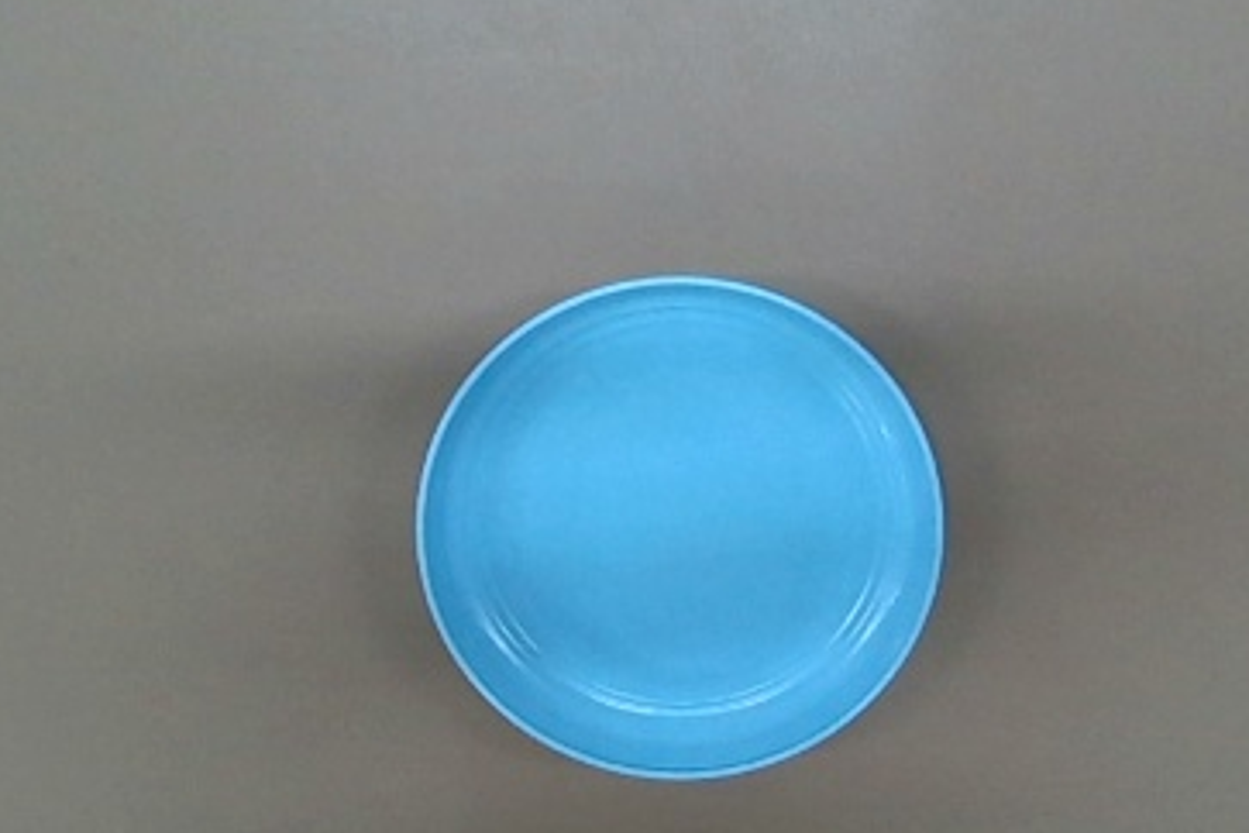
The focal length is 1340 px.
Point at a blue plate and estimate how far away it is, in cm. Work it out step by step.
Pixel: (679, 518)
Opposite edges: (418, 528), (941, 528)
Size in pixels = 941 − 418 = 523 px
True size ≈ 19.6 cm
Depth = focal length × true size ÷ size in pixels = 1340 × 19.6 ÷ 523 = 50.2 cm
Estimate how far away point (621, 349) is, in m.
0.50
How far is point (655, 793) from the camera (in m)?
0.55
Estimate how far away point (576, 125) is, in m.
0.49
